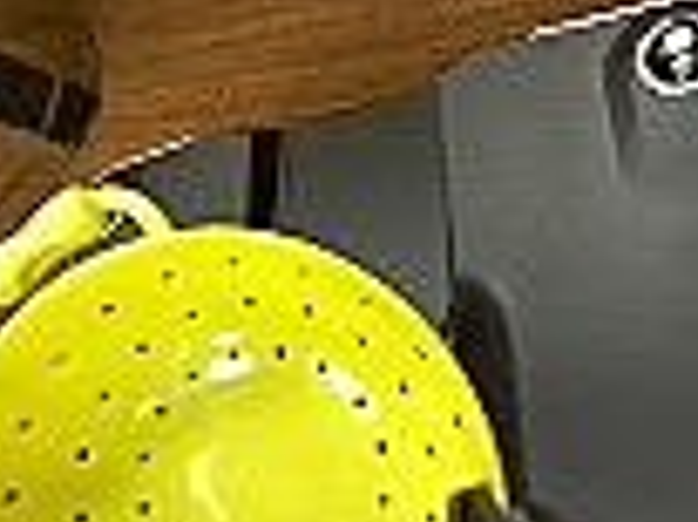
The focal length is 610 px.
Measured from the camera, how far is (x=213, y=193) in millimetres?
591

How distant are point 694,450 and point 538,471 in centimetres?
9.2

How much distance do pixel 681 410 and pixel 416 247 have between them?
0.734 feet

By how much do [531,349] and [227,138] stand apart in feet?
1.188

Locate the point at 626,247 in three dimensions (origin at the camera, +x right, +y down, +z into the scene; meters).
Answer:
(0.182, -0.009, 0.387)

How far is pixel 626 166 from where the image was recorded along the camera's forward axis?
15.64 inches

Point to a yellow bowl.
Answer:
(206, 416)

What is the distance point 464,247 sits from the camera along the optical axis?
438 mm

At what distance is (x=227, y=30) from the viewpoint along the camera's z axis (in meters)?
0.874

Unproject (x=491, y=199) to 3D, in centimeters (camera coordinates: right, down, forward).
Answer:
(10.4, -4.4, 43.7)

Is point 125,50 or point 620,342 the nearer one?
point 620,342

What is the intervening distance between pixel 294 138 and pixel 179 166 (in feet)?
0.386

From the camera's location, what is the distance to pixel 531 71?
44.7cm

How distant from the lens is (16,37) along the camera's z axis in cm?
102.5

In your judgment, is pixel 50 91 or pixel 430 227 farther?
pixel 50 91

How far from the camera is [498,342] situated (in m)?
0.410

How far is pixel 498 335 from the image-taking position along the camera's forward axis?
1.349 ft

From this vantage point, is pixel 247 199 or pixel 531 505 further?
pixel 247 199
